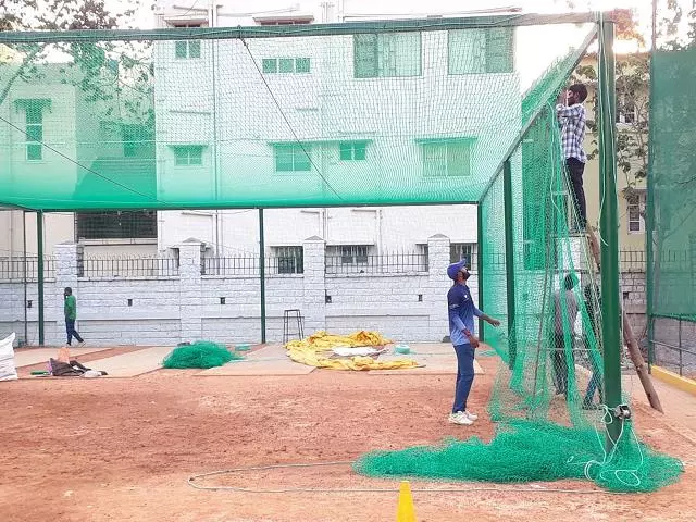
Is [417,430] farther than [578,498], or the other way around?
[417,430]

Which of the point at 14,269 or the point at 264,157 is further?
the point at 14,269

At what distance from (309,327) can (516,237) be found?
809 centimetres

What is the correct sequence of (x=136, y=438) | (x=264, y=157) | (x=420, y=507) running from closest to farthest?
(x=420, y=507)
(x=136, y=438)
(x=264, y=157)

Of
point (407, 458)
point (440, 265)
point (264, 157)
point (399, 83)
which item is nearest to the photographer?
point (407, 458)

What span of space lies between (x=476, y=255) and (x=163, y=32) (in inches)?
503

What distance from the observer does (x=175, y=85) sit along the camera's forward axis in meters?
8.36

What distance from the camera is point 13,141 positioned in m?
9.66

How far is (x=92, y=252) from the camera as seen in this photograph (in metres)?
23.4

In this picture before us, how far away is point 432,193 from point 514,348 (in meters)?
4.69

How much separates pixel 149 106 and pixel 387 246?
13208 millimetres

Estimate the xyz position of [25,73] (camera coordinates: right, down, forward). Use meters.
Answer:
(-3.36, -1.96, 8.10)

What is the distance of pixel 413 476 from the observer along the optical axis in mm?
5148

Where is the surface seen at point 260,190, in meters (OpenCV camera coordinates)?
(-1.44, -1.16, 12.80)

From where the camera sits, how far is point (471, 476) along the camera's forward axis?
199 inches

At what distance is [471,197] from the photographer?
15008mm

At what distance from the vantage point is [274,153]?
1050 cm

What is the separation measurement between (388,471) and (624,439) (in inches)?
63.7

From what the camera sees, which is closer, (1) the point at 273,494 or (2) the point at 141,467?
(1) the point at 273,494

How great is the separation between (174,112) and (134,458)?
14.2 ft

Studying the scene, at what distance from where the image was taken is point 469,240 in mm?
20281

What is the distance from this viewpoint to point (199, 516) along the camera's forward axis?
4387mm

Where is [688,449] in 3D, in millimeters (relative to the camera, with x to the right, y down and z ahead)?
(2579, 1427, 5875)
